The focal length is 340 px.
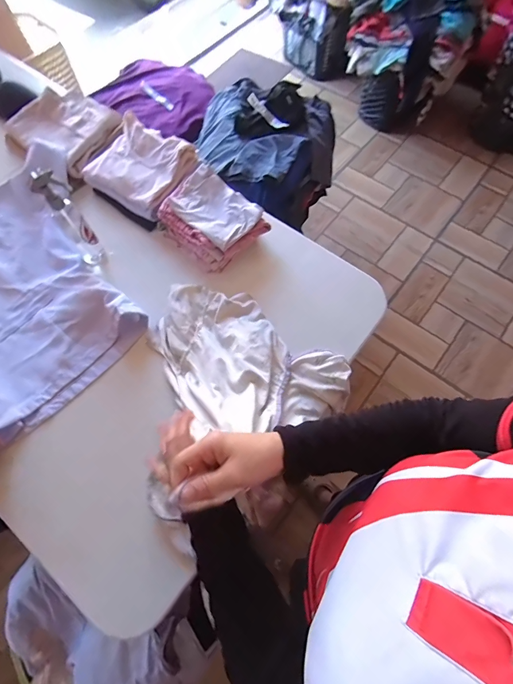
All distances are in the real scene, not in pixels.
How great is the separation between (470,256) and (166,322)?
1566 mm

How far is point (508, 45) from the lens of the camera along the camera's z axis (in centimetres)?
154.8

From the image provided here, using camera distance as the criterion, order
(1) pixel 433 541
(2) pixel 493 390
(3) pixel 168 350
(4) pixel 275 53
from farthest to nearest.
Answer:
(4) pixel 275 53 → (2) pixel 493 390 → (3) pixel 168 350 → (1) pixel 433 541

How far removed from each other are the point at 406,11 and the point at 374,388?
1.60m

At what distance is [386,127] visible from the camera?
184.1cm

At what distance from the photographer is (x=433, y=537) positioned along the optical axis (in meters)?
0.23

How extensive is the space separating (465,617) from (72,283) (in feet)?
2.43

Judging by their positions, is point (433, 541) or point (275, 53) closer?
point (433, 541)

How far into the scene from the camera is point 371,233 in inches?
63.52

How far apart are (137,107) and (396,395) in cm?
144.4

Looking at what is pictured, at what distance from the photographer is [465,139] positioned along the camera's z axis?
184.6cm

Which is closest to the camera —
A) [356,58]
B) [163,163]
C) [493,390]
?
[163,163]

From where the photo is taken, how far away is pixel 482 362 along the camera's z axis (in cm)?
139.2

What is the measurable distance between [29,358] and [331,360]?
56.5 centimetres

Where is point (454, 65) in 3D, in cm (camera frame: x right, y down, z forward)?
(89.8, -125.6, 154.0)

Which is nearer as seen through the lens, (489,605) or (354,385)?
(489,605)

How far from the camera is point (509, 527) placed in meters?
0.20

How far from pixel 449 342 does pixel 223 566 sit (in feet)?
4.51

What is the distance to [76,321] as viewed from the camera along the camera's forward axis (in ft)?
2.13

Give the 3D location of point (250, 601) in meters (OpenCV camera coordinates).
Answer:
(-0.006, 0.278, 0.364)

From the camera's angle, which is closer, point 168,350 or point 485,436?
point 485,436

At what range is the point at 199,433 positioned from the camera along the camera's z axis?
18.38 inches

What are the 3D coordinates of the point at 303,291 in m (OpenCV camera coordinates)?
(0.100, -0.106, 0.717)
